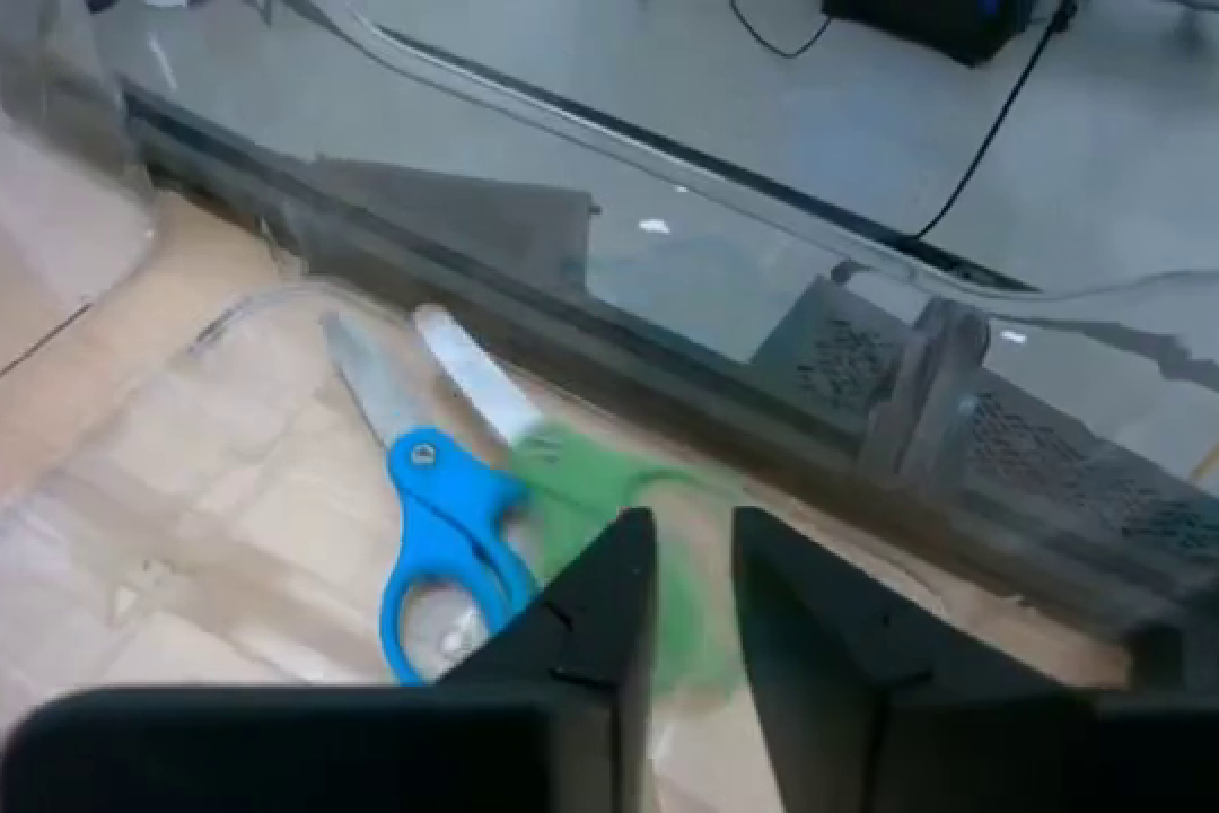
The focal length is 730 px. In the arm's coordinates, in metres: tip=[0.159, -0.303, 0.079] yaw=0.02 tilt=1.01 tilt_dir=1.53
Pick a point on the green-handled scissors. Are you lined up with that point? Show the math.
Green-handled scissors: at (583, 477)
Spot straight below the gripper: (638, 679)
Offset right in the image ~ -0.014 m
Offset up in the image ~ 0.046 m
Image right, in the arm's axes = (cos(yaw), sin(yaw)) = (cos(0.02), sin(0.02)) = (1.000, 0.020)
Image up, in the arm's axes = (-sin(yaw), cos(yaw)) = (-0.020, 1.000)
Move = offset right * image right + offset up * image up = -0.014 * (1.000, 0.020) + 0.046 * (-0.020, 1.000) = (-0.015, 0.046) m
Target = tip + move = (0.159, -0.303) + (-0.015, 0.046) = (0.144, -0.257) m
Length of the move = sqrt((-0.015)**2 + 0.046**2) = 0.048 m
Lined up (within 0.02 m)? 0.048 >= 0.02, so no
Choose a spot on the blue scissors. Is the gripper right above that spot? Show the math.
Blue scissors: at (459, 495)
Spot straight below the gripper: (638, 679)
Offset right in the image ~ -0.044 m
Offset up in the image ~ 0.038 m
Image right, in the arm's axes = (cos(yaw), sin(yaw)) = (cos(0.02), sin(0.02)) = (1.000, 0.020)
Image up, in the arm's axes = (-sin(yaw), cos(yaw)) = (-0.020, 1.000)
Move = offset right * image right + offset up * image up = -0.044 * (1.000, 0.020) + 0.038 * (-0.020, 1.000) = (-0.045, 0.037) m
Target = tip + move = (0.159, -0.303) + (-0.045, 0.037) = (0.114, -0.266) m
Length of the move = sqrt((-0.045)**2 + 0.037**2) = 0.058 m
Lined up (within 0.02 m)? 0.058 >= 0.02, so no
